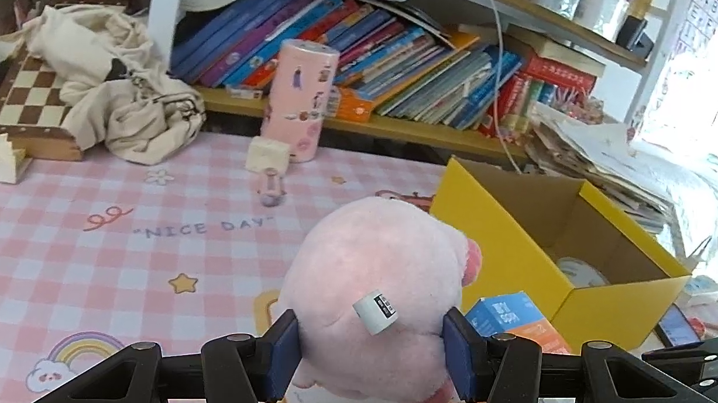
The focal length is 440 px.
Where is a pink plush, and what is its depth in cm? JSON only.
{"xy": [374, 242], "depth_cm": 13.6}
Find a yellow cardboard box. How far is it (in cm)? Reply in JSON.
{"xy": [498, 218], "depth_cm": 39.7}
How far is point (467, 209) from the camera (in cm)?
44.3
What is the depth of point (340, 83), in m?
0.750
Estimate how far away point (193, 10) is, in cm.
56.8
